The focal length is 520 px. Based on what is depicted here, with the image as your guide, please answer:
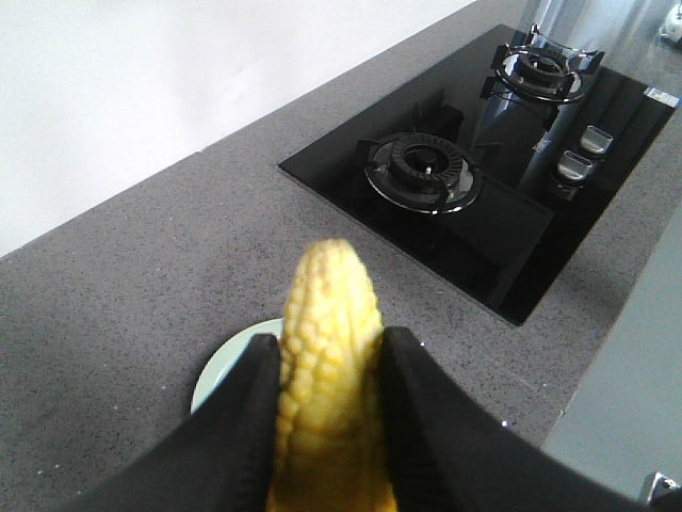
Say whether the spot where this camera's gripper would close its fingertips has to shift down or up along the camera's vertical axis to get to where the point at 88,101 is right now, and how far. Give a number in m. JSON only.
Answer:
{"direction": "up", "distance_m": 0.180}

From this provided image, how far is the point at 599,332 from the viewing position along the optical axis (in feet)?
2.051

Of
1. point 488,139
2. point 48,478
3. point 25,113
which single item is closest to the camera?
point 48,478

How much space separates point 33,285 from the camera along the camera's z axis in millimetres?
599

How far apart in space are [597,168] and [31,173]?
0.791 metres

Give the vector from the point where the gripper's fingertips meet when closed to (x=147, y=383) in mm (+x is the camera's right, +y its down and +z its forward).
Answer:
(-184, 120, 410)

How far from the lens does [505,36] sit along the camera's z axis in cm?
111.1

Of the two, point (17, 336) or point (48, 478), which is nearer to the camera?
point (48, 478)

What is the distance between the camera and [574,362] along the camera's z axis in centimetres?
59.4

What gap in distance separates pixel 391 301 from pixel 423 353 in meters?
0.526

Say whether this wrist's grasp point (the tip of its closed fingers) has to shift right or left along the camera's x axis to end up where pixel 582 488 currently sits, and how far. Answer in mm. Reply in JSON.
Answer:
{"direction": "right", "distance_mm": 30}

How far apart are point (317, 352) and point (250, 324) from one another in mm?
493

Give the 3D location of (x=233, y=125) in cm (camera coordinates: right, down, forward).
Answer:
(-14.7, -16.5, 80.5)

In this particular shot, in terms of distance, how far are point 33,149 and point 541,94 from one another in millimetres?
807

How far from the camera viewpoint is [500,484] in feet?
0.208

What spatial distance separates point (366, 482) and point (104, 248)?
1.995 ft

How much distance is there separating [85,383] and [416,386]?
521 mm

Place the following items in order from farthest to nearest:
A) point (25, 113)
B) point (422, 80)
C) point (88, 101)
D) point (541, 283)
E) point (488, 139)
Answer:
point (422, 80)
point (488, 139)
point (541, 283)
point (88, 101)
point (25, 113)

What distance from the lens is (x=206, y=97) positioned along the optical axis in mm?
734

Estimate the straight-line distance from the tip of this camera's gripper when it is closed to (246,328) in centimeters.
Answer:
47.6

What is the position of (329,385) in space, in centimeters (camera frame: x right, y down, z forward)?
(0.0, 3.0, 10.5)

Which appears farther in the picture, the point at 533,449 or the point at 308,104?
the point at 308,104

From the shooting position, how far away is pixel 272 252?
660 millimetres

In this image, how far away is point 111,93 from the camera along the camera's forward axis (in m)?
0.618

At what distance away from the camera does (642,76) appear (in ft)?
3.441

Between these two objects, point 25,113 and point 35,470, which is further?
point 25,113

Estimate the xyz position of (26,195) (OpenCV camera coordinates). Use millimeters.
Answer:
(-347, -43, 604)
